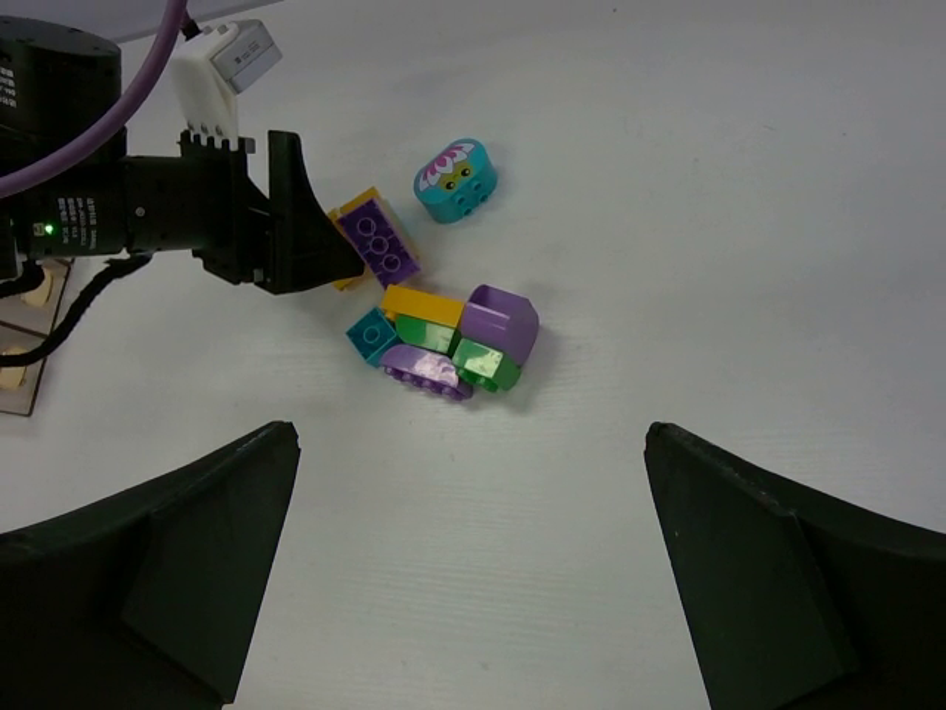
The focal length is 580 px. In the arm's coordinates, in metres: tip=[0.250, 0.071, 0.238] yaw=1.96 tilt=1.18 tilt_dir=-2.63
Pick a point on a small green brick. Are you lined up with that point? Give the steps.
Small green brick: pixel (484, 366)
Where the gripper would land if it went straight down: (586, 495)
Error right in the image ≈ -0.053 m
Error up in the image ≈ 0.078 m
Image right, in the arm's axes = (cos(yaw), sin(yaw)) = (cos(1.96), sin(1.96)) = (-0.379, 0.925)
Image up, in the arm's axes = (-sin(yaw), cos(yaw)) = (-0.925, -0.379)
Move = error right × image right + error up × image up = -0.053 × (-0.379, 0.925) + 0.078 × (-0.925, -0.379) = (-0.052, -0.079) m
Goal = tip + move = (0.250, 0.071) + (-0.052, -0.079) = (0.198, -0.008) m
Distance to move = √((-0.052)² + (-0.079)²) = 0.095 m
Lined up (within 0.02 m)? 0.095 ≥ 0.02, so no
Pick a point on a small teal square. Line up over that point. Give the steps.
Small teal square: pixel (373, 336)
Where the gripper would land if it went straight down: (586, 495)
Error right in the image ≈ -0.149 m
Error up in the image ≈ 0.119 m
Image right, in the arm's axes = (cos(yaw), sin(yaw)) = (cos(1.96), sin(1.96)) = (-0.379, 0.925)
Image up, in the arm's axes = (-sin(yaw), cos(yaw)) = (-0.925, -0.379)
Move = error right × image right + error up × image up = -0.149 × (-0.379, 0.925) + 0.119 × (-0.925, -0.379) = (-0.054, -0.183) m
Goal = tip + move = (0.250, 0.071) + (-0.054, -0.183) = (0.196, -0.112) m
Distance to move = √((-0.054)² + (-0.183)²) = 0.191 m
Already lined up (within 0.02 m)? 0.191 ≥ 0.02, so no
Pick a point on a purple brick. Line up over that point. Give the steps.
Purple brick: pixel (365, 225)
Where the gripper would land if it went straight down: (586, 495)
Error right in the image ≈ -0.139 m
Error up in the image ≈ 0.190 m
Image right, in the arm's axes = (cos(yaw), sin(yaw)) = (cos(1.96), sin(1.96)) = (-0.379, 0.925)
Image up, in the arm's axes = (-sin(yaw), cos(yaw)) = (-0.925, -0.379)
Move = error right × image right + error up × image up = -0.139 × (-0.379, 0.925) + 0.190 × (-0.925, -0.379) = (-0.123, -0.201) m
Goal = tip + move = (0.250, 0.071) + (-0.123, -0.201) = (0.127, -0.130) m
Distance to move = √((-0.123)² + (-0.201)²) = 0.236 m
Already lined up (within 0.02 m)? 0.236 ≥ 0.02, so no
